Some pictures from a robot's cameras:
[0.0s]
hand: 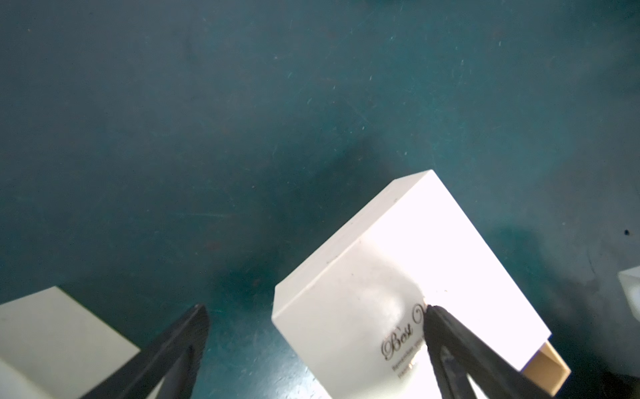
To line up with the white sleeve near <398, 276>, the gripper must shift right.
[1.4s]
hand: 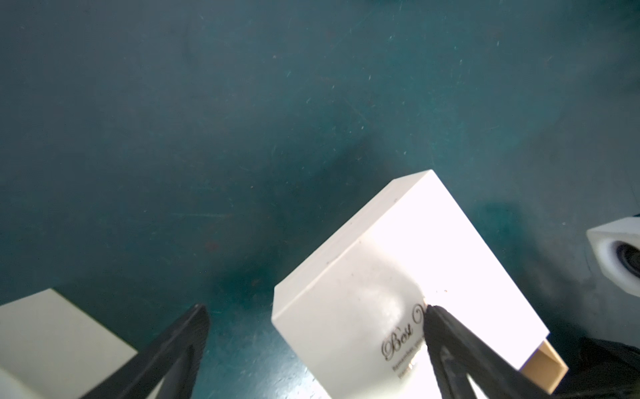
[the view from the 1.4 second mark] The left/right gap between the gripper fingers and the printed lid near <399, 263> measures 0.033 m right.
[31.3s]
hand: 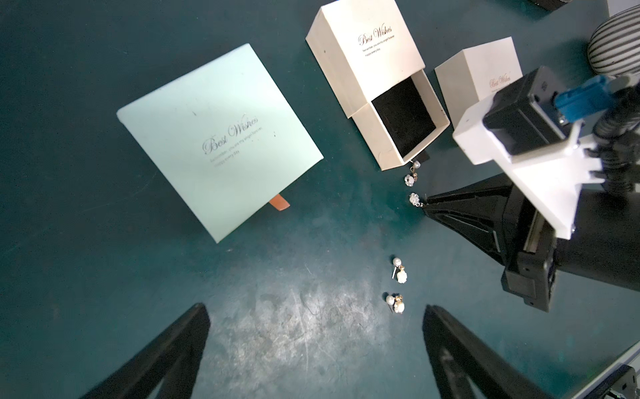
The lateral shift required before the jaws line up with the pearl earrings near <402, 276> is 0.084 m right.
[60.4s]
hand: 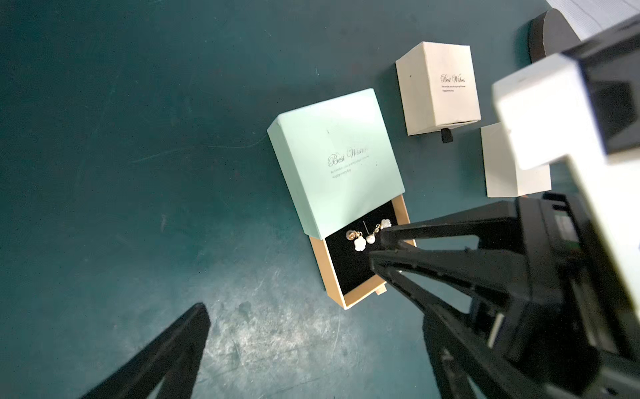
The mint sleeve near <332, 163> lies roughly 0.103 m from the fingertips.
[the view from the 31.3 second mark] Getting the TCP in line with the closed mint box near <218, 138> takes 0.061 m left and 0.055 m up.
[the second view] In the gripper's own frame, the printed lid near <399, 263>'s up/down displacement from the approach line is 0.024 m up.
